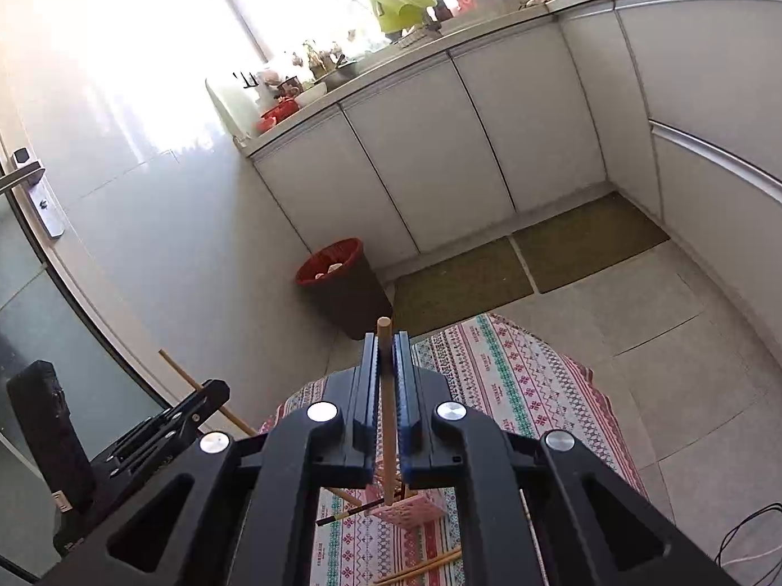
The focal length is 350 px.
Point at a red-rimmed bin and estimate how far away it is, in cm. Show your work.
Pixel: (347, 295)
Edges: (320, 311), (372, 269)
Apparent size = √((372 − 320)² + (311 − 269)²) = 67 px
Physical size ≈ 23.0 cm
Distance = focal length × physical size ÷ apparent size = 350 × 23.0 ÷ 67 = 120.1 cm
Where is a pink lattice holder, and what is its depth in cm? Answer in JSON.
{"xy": [422, 508], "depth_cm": 33.5}
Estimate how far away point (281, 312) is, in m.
1.065
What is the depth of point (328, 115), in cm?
108.3
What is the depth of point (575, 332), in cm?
79.3
